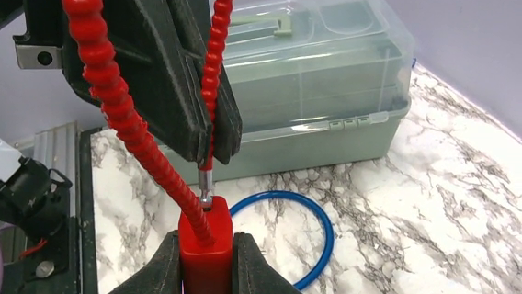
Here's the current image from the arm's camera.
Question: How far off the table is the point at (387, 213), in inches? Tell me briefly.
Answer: Measured up from the table, the point at (387, 213) is at 0.0 inches.

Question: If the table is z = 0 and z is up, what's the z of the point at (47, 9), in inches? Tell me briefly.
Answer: Measured up from the table, the point at (47, 9) is at 16.0 inches.

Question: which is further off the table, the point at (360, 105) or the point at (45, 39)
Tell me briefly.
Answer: The one that's higher is the point at (45, 39).

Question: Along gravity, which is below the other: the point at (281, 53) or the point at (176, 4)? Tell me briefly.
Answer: Of the point at (281, 53) and the point at (176, 4), the point at (281, 53) is lower.

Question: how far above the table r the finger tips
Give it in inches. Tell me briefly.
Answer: The tool tip's height over the table is 13.2 inches.

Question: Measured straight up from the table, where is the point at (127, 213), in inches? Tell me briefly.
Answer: The point at (127, 213) is 0.0 inches above the table.

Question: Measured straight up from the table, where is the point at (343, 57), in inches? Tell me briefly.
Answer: Measured up from the table, the point at (343, 57) is at 7.9 inches.

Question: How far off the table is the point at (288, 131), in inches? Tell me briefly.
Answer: The point at (288, 131) is 4.4 inches above the table.

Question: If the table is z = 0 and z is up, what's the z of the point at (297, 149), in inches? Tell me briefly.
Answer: Measured up from the table, the point at (297, 149) is at 2.5 inches.

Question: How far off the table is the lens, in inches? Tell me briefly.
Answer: The lens's height over the table is 18.1 inches.

